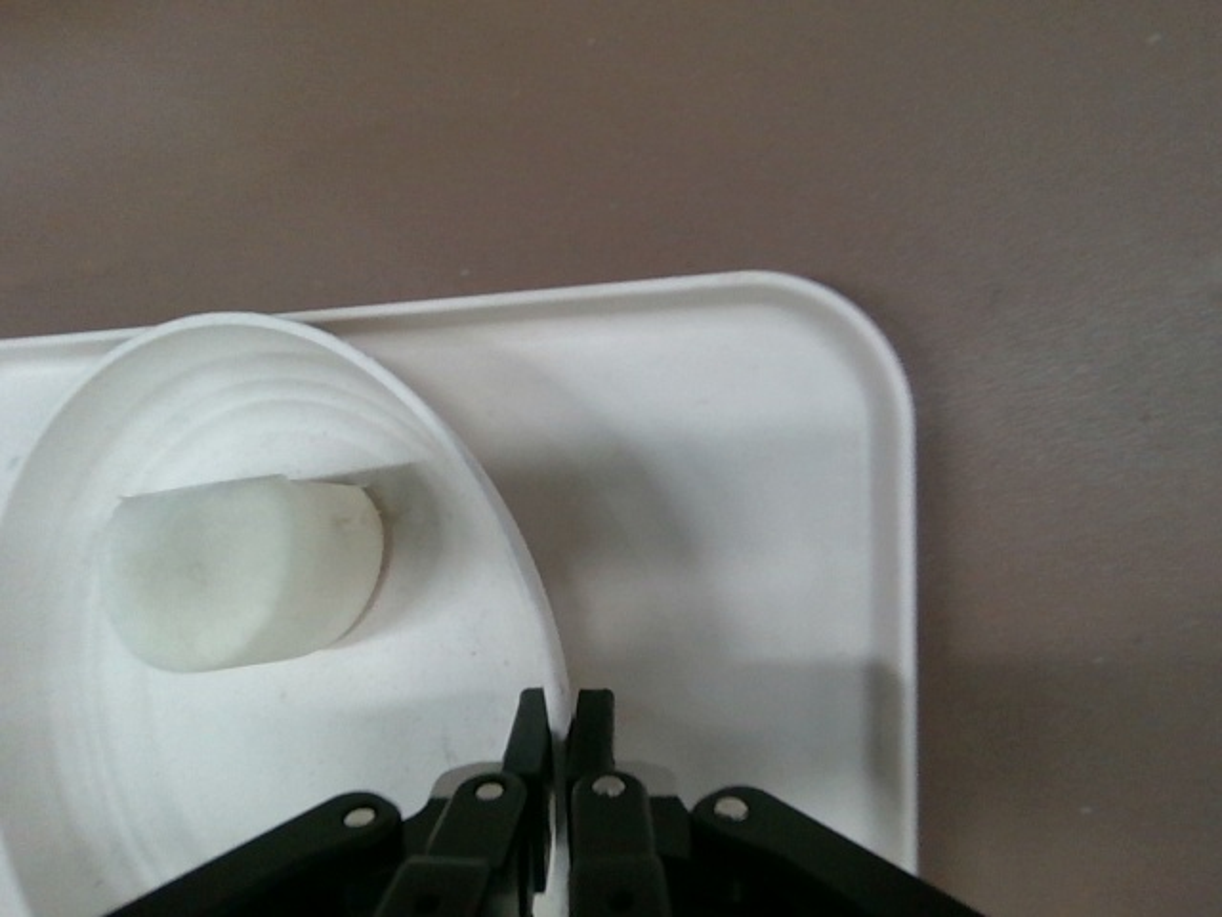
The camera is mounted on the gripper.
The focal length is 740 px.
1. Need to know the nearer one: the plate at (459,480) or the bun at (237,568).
Going with the bun.
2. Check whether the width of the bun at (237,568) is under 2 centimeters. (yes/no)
no
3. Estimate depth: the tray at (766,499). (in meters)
0.169 meters.
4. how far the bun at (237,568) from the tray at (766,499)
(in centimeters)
It's about 11.6 centimeters.
